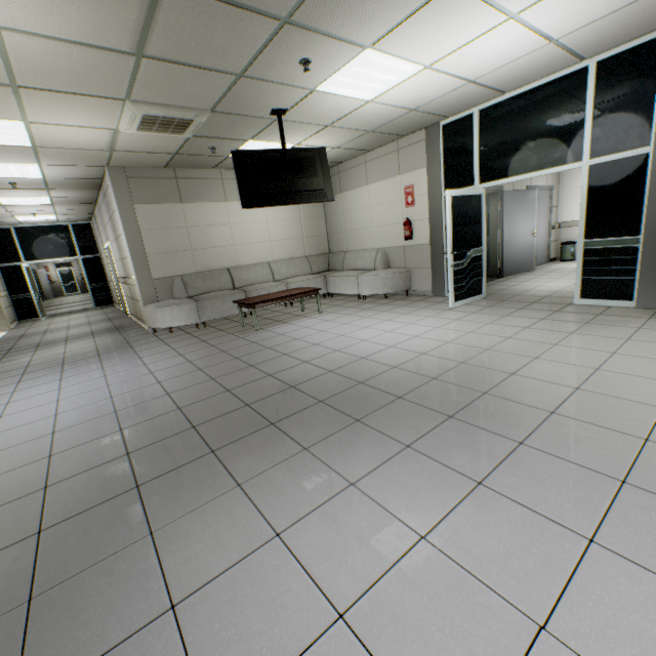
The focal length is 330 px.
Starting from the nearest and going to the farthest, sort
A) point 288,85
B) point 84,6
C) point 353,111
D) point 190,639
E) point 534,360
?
point 190,639 < point 84,6 < point 534,360 < point 288,85 < point 353,111

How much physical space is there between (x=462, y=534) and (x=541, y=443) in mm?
937

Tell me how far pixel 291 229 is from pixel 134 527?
789cm

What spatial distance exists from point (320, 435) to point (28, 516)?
6.13 ft

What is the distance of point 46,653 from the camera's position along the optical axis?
1258mm

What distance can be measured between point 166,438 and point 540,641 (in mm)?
2599

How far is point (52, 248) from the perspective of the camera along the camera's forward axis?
39.2 ft

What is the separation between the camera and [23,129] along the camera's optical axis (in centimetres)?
428

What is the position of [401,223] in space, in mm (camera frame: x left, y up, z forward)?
(-1644, 2334, 7359)

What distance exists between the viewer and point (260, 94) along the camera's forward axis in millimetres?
4148

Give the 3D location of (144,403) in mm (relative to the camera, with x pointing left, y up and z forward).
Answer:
(1934, -792, 3447)

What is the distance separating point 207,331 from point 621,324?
21.1 feet

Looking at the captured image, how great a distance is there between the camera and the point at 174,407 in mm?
3256

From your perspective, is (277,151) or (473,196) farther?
(473,196)

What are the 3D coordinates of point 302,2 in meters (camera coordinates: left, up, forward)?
(0.21, 2.66, 2.68)

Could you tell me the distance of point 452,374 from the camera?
10.5 ft

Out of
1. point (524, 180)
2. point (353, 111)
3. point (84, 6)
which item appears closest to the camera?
point (84, 6)

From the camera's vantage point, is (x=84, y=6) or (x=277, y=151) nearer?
(x=84, y=6)

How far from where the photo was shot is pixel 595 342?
139 inches

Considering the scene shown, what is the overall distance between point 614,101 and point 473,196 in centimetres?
199

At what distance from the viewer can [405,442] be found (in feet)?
7.40

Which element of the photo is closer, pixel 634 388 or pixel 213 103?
pixel 634 388

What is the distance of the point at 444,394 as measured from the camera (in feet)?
9.34
